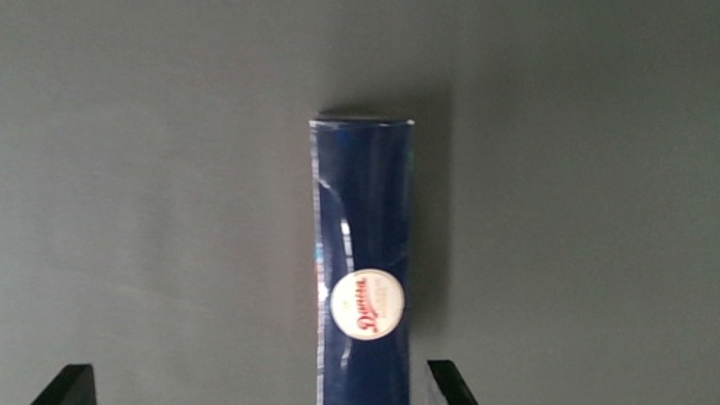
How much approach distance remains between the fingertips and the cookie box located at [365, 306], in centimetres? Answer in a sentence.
Along the tool axis, the cookie box located at [365, 306] sits beyond the tool tip by 6.8 centimetres.
